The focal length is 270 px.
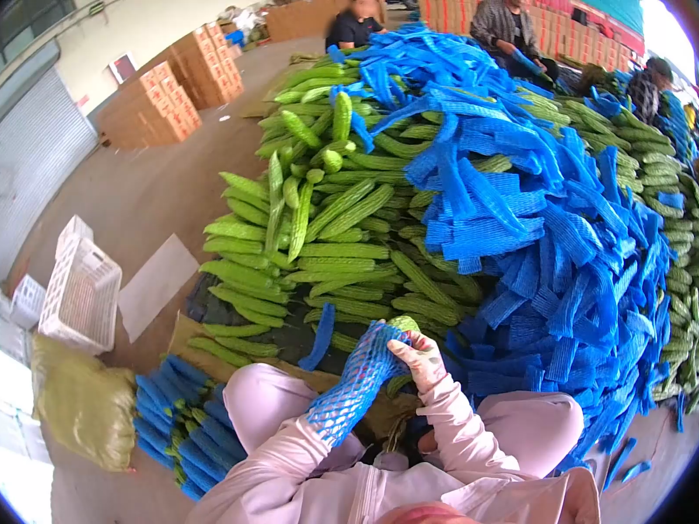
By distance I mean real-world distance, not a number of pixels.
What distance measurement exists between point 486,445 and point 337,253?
62.9cm

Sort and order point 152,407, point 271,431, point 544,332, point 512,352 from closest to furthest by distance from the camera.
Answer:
point 271,431 → point 544,332 → point 512,352 → point 152,407

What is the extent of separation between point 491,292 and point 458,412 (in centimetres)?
41.6

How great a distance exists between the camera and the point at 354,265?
30.69 inches

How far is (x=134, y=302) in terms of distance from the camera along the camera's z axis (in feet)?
3.422

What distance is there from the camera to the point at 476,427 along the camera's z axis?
0.333 m

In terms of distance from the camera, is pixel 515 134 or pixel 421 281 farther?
pixel 421 281

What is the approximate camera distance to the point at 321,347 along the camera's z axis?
788 millimetres

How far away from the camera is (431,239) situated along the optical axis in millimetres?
618

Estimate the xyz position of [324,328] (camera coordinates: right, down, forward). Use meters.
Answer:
(-0.077, 0.207, 0.821)

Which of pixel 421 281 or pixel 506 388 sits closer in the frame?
pixel 506 388

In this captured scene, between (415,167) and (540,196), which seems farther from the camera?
(415,167)

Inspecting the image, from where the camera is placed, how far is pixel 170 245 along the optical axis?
3.924 ft

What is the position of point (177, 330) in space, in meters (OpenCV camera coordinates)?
(-0.689, 0.284, 0.902)

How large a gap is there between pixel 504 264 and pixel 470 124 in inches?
14.82

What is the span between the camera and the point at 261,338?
0.900m

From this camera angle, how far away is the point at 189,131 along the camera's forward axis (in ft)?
6.407

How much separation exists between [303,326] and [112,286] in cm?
125.5

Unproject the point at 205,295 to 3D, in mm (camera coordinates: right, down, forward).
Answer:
(-594, 145, 996)

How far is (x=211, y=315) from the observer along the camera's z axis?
3.105 ft

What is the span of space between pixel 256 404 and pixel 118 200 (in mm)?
2104

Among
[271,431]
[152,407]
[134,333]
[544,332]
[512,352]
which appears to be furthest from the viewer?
[134,333]

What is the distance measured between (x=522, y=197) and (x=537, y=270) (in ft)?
0.566
